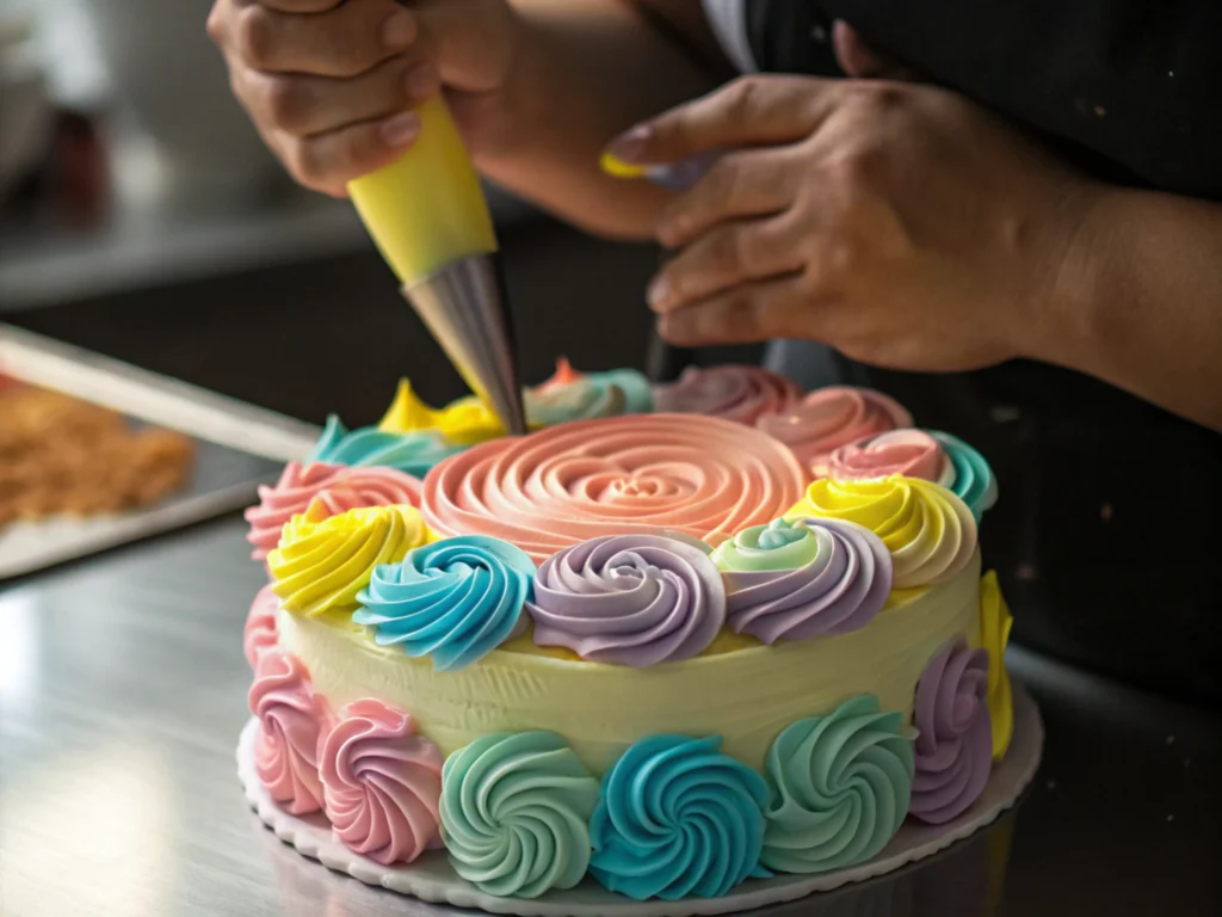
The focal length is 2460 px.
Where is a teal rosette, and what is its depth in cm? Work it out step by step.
Position in the image: (677, 820)
Edges: (591, 859), (766, 787)
Size in pixels = √((766 - 591)² + (859 - 787)²) = 189 px
Physical size ≈ 5.2 cm
Depth = focal length × physical size / size in pixels = 2460 × 5.2 / 189 = 67.7 cm
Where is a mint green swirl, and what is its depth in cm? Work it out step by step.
Position in the image: (835, 788)
Edges: (784, 871), (883, 713)
Size in pixels = √((883 - 784)² + (871 - 713)²) = 186 px
Physical size ≈ 5.2 cm
Depth = focal length × physical size / size in pixels = 2460 × 5.2 / 186 = 68.8 cm
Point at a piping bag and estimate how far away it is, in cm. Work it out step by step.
Position in the image: (446, 257)
Edges: (417, 110), (510, 434)
Size in pixels = √((510 - 417)² + (434 - 110)²) = 337 px
Physical size ≈ 10.8 cm
Depth = focal length × physical size / size in pixels = 2460 × 10.8 / 337 = 78.8 cm
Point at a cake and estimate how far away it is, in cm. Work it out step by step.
Position in the image: (629, 632)
Edges: (245, 645), (1008, 620)
Size in pixels = √((1008 - 245)² + (645 - 620)²) = 763 px
Physical size ≈ 21.5 cm
Depth = focal length × physical size / size in pixels = 2460 × 21.5 / 763 = 69.3 cm
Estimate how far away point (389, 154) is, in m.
0.781
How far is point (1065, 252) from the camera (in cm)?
73.7
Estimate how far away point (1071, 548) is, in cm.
80.4
